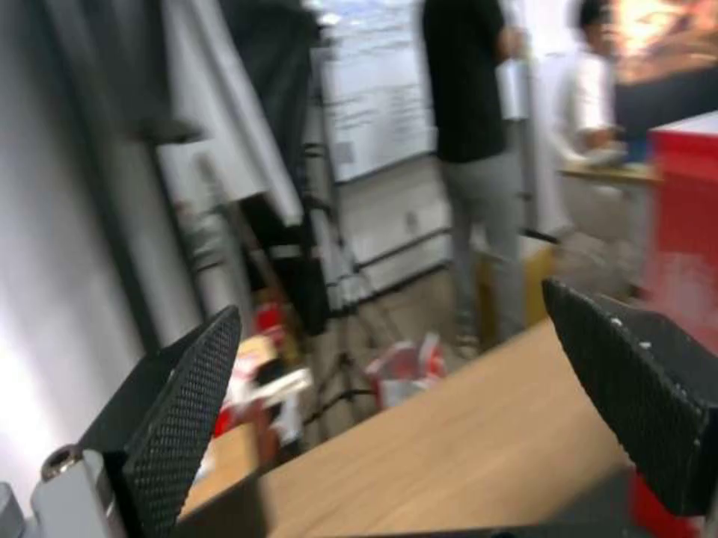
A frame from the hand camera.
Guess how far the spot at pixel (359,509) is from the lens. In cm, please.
Approx. 48.8 cm.

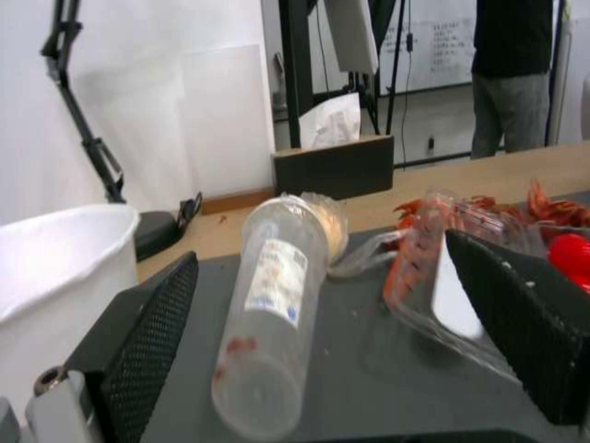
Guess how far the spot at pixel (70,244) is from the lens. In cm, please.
Approx. 35.4 cm.

